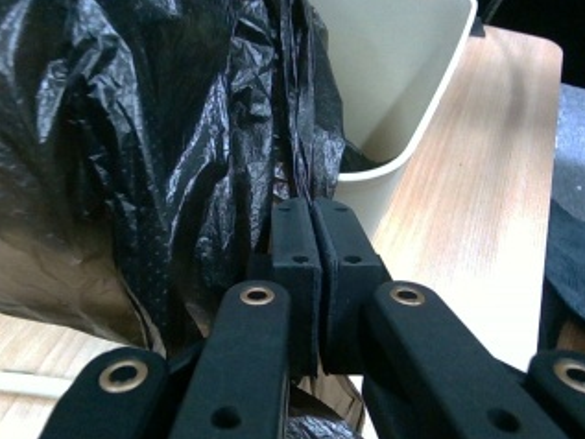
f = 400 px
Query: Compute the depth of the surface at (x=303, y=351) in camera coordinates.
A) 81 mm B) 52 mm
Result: A)
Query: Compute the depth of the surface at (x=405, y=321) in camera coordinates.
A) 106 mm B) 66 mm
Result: B)
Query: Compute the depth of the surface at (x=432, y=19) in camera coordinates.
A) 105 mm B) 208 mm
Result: B)
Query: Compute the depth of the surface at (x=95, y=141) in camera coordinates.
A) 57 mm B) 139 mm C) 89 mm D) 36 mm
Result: C)
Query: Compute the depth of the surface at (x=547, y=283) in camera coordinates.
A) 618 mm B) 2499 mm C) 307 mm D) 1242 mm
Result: C)
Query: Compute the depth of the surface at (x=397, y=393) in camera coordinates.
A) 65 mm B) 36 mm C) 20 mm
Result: A)
